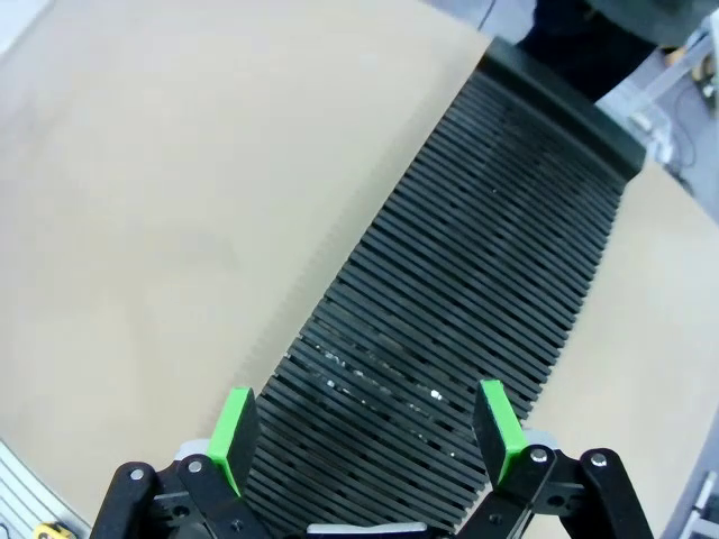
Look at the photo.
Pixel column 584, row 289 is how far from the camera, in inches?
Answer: 11.6 inches.
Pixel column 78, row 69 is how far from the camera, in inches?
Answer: 12.4 inches.
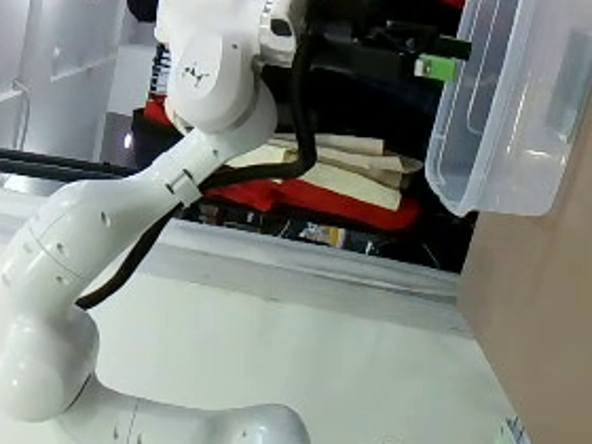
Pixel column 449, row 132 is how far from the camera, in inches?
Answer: 35.0 inches.
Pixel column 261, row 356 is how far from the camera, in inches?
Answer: 81.5 inches.
